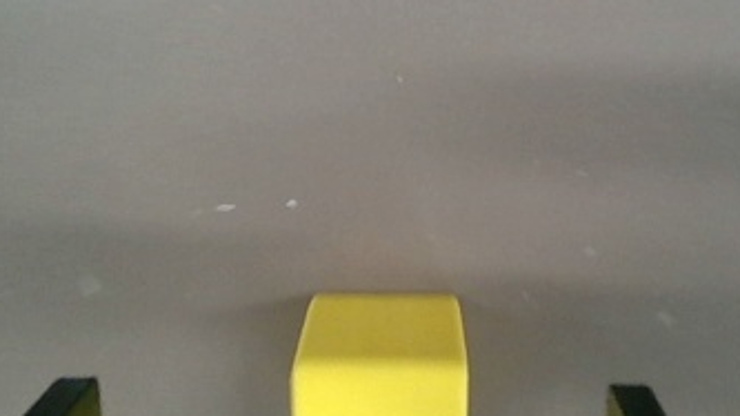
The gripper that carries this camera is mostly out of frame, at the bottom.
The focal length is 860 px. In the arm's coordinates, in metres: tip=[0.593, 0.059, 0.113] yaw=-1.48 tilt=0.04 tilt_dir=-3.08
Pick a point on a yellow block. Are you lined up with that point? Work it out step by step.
Yellow block: at (381, 357)
Where the gripper would land: (383, 218)
Error right in the image ≈ 0.001 m
Error up in the image ≈ -0.027 m
Image right, in the arm's axes = (cos(yaw), sin(yaw)) = (cos(-1.48), sin(-1.48)) = (0.091, -0.996)
Image up, in the arm's axes = (-sin(yaw), cos(yaw)) = (0.996, 0.091)
Move = error right · image right + error up · image up = 0.001 · (0.091, -0.996) + (-0.027) · (0.996, 0.091) = (-0.027, -0.003) m
Goal = tip + move = (0.593, 0.059) + (-0.027, -0.003) = (0.566, 0.056) m
Length of the move = √((-0.027)² + (-0.003)²) = 0.027 m
Lined up (within 0.02 m)? 0.027 ≥ 0.02, so no
